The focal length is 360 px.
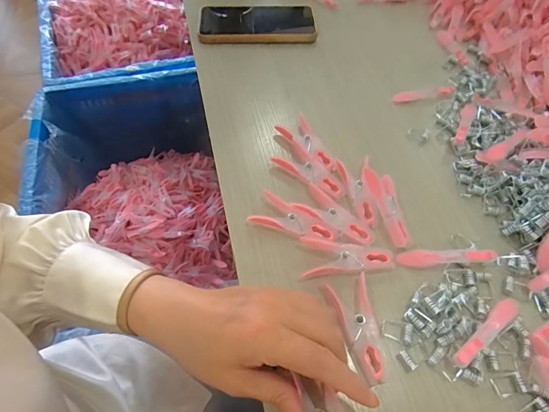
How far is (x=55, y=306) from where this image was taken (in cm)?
28.0

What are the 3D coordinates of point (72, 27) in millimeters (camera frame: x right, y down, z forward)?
(-602, -534, 1075)

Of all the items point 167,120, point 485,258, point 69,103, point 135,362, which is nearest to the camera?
point 485,258

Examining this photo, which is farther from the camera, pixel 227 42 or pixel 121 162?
pixel 121 162

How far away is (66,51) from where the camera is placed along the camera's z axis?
103.2cm

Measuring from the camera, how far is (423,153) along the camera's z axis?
0.387 meters

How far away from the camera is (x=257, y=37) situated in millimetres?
472

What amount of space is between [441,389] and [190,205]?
0.694 m

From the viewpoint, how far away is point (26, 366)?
231mm

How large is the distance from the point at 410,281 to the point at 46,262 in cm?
29.9

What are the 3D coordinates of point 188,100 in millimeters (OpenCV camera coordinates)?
(-239, -296, 1006)

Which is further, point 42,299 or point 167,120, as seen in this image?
point 167,120

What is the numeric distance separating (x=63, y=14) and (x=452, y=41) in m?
1.129

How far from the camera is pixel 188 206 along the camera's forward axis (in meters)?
0.859

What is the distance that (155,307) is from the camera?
0.256m

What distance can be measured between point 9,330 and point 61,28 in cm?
110.7

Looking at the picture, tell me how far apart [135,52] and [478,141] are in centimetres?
96.0

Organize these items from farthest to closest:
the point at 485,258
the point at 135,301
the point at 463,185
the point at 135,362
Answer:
the point at 135,362, the point at 463,185, the point at 485,258, the point at 135,301

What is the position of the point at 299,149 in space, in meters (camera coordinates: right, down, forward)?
(0.026, -0.058, 0.368)

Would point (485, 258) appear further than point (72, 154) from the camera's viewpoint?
No

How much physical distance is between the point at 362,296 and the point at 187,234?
589 millimetres

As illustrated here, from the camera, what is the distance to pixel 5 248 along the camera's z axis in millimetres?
284

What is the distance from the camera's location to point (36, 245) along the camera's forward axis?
29.1 centimetres
